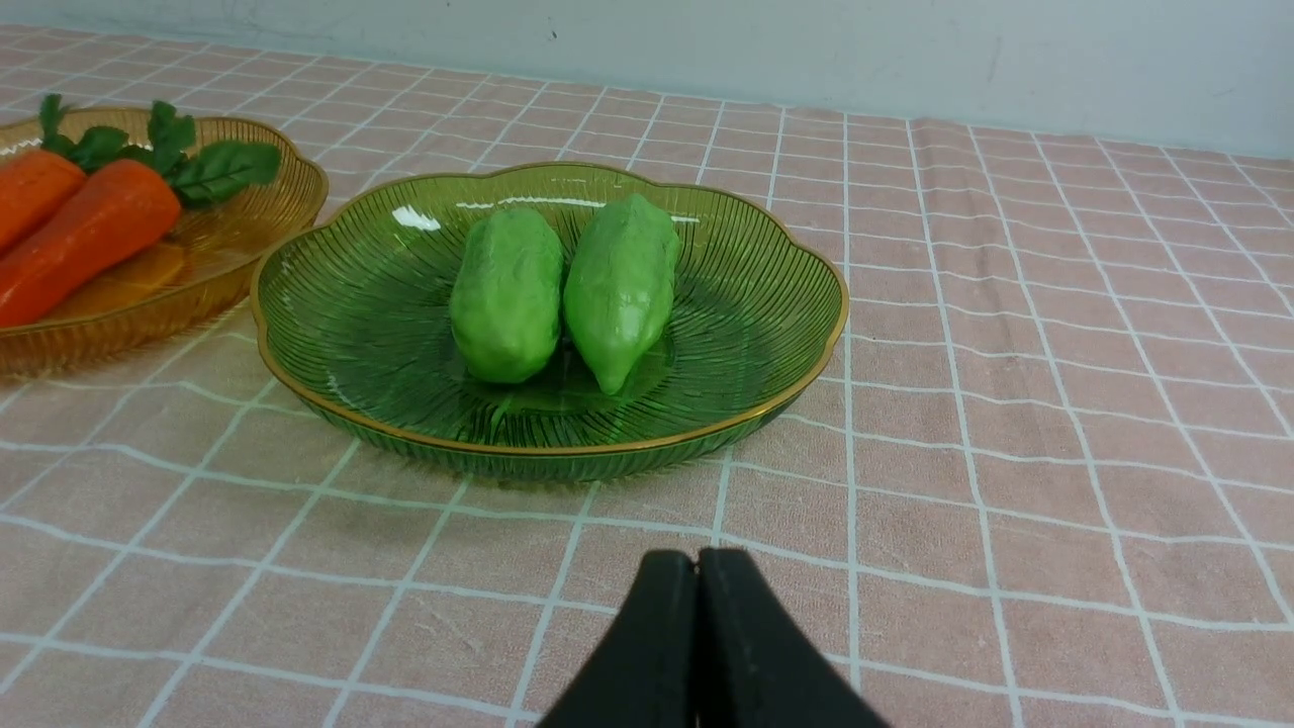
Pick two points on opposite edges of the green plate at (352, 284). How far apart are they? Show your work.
True size ≈ 23.4 cm
Edges: (257, 322), (844, 322)
Size in pixels = 844 - 257 = 587 px
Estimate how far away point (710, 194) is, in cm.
47.4
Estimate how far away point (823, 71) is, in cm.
71.6
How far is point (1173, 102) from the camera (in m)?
0.69
